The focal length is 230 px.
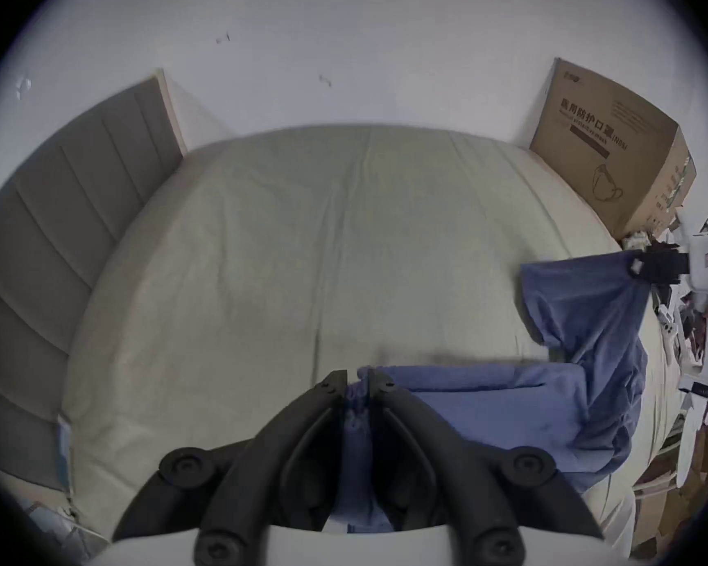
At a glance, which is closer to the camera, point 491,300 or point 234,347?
point 234,347

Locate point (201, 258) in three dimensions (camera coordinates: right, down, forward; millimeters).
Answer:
(-263, -42, 346)

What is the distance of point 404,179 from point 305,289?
34.1 cm

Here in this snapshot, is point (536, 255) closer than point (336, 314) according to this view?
No

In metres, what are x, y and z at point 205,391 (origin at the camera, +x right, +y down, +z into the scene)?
(-0.181, 0.134, 0.228)

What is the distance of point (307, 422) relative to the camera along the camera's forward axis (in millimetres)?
71

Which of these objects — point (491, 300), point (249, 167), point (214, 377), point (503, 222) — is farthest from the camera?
point (249, 167)

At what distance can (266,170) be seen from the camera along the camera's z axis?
1.654 ft

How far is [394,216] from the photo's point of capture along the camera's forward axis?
399 millimetres

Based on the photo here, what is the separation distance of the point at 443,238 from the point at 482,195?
21.2 centimetres

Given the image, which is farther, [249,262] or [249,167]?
[249,167]

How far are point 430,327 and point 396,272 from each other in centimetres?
9.2

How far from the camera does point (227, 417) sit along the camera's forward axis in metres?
0.213

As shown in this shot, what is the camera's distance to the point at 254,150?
1.943 feet

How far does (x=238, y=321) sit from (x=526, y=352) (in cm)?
39.2

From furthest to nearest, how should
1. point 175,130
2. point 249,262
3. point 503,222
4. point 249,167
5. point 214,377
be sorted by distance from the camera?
point 175,130 > point 249,167 > point 503,222 > point 249,262 > point 214,377

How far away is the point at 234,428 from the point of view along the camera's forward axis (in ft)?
0.679

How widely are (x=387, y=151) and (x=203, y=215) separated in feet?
1.587

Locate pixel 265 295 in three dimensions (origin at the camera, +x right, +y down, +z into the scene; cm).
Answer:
(-12.1, 1.8, 30.6)

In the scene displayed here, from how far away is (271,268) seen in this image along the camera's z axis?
0.332m

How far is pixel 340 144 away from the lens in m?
0.587

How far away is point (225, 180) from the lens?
0.493 m

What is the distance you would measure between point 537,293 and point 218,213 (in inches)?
23.34
